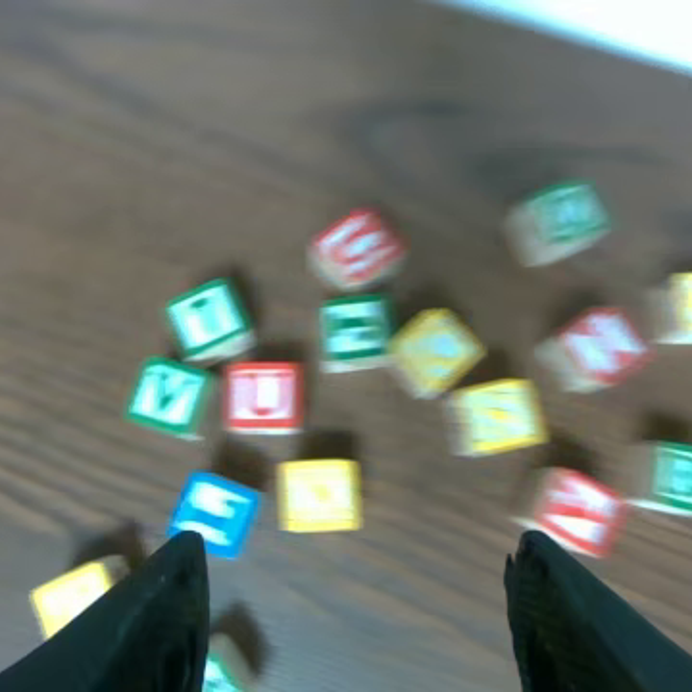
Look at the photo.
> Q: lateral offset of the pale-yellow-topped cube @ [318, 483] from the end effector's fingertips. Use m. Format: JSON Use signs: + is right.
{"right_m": -0.016}
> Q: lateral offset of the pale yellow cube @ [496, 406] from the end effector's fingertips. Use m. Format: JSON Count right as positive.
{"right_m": 0.065}
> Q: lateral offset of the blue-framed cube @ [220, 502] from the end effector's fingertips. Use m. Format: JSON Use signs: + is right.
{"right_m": -0.058}
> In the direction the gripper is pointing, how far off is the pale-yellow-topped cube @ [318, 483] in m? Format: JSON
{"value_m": 0.149}
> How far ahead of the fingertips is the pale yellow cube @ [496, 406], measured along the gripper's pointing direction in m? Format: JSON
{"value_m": 0.174}
